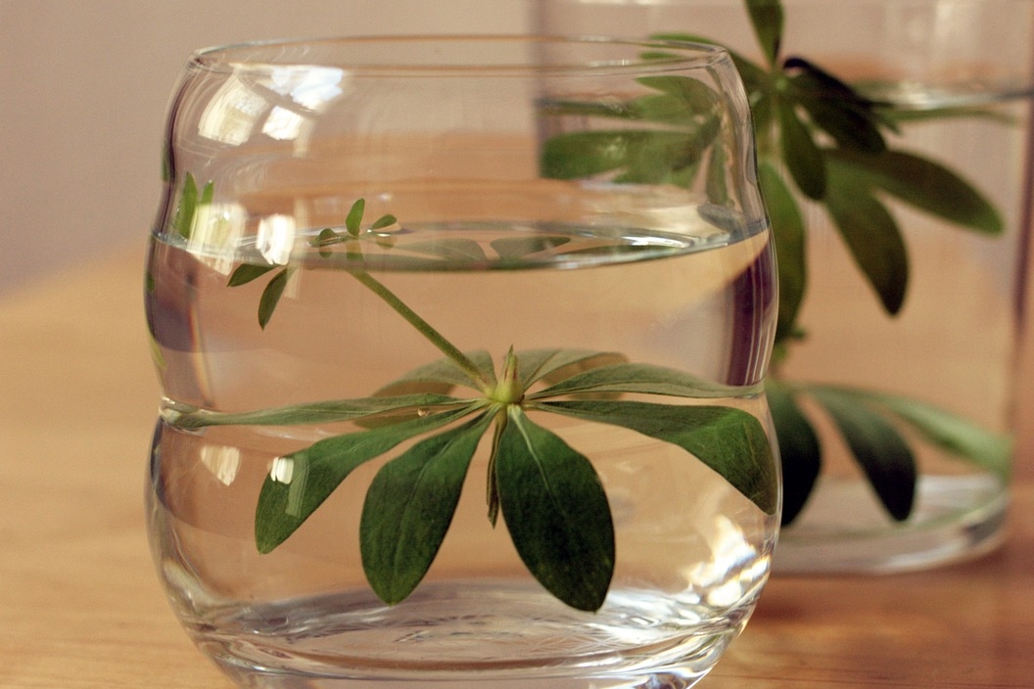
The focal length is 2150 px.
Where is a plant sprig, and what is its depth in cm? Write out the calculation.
Location: (457, 430)
Opposite edges: (166, 415), (774, 470)
Size in the image = sqrt((774 - 166)^2 + (470 - 415)^2) = 610 px
Actual size: about 7.6 cm
Distance from the camera = focal length * actual size / size in the image = 2150 * 7.6 / 610 = 26.8 cm
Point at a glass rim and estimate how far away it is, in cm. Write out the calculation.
Location: (457, 68)
Opposite edges: (191, 56), (728, 56)
Size in the image = 728 - 191 = 537 px
Actual size: about 7.2 cm
Distance from the camera = focal length * actual size / size in the image = 2150 * 7.2 / 537 = 28.8 cm
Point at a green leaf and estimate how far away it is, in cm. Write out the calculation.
Location: (314, 411)
Opposite edges: (169, 421), (465, 400)
Size in the image = sqrt((465 - 169)^2 + (421 - 400)^2) = 297 px
Actual size: about 3.7 cm
Distance from the camera = focal length * actual size / size in the image = 2150 * 3.7 / 297 = 26.8 cm
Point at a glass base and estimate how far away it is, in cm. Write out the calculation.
Location: (887, 542)
Opposite edges: (775, 550), (1006, 510)
Size in the image = sqrt((1006 - 775)^2 + (550 - 510)^2) = 234 px
Actual size: about 4.0 cm
Distance from the camera = focal length * actual size / size in the image = 2150 * 4.0 / 234 = 36.8 cm
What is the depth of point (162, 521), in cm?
28.5
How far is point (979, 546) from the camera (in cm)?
36.7
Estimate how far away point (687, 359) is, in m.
0.283
